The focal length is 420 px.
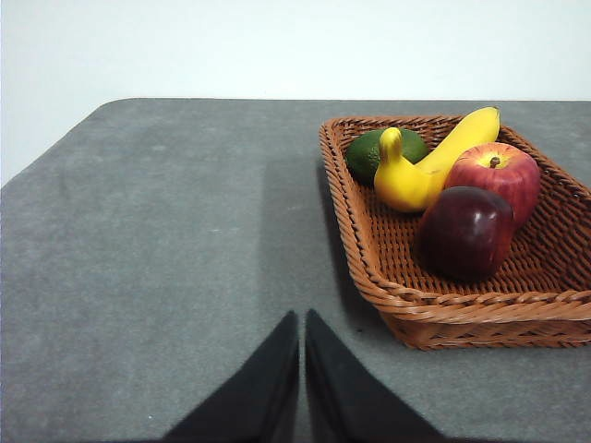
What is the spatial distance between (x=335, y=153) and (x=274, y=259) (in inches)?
4.27

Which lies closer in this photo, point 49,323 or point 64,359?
point 64,359

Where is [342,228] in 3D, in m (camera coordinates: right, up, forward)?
(0.026, -0.004, 0.272)

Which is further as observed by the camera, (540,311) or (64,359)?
(64,359)

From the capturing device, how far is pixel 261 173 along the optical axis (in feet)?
1.545

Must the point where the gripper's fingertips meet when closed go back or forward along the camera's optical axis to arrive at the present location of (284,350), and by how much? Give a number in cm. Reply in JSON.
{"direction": "back", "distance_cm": 2.7}

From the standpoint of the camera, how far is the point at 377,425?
0.226 feet

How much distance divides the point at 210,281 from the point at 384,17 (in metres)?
0.523

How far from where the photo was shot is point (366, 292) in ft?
0.723

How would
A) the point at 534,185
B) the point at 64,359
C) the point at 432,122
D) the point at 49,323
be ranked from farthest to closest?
the point at 432,122 > the point at 534,185 > the point at 49,323 > the point at 64,359

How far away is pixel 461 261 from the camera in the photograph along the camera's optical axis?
28.6cm

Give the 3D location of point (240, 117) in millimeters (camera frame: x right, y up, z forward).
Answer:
(-93, 157, 628)

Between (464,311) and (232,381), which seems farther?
(464,311)

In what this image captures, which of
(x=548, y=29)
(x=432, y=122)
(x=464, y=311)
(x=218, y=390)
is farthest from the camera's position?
(x=548, y=29)

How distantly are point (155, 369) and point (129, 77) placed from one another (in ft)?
1.841

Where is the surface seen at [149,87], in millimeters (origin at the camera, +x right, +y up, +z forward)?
(-247, 218, 681)

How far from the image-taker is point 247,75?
2.229ft

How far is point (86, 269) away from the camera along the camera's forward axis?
0.324m

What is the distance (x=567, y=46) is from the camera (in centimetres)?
68.3

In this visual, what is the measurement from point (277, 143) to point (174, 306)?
30.6 centimetres

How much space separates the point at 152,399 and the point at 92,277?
126mm

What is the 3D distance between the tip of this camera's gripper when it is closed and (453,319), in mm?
116

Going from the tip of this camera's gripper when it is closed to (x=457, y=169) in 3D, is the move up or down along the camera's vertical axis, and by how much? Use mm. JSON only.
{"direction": "up", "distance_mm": 72}

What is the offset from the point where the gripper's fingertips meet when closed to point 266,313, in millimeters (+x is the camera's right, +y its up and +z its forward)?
(-26, -33, 165)

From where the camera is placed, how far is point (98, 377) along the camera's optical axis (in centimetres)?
24.3

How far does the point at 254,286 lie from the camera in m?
0.311

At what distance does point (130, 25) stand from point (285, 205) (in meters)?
0.427
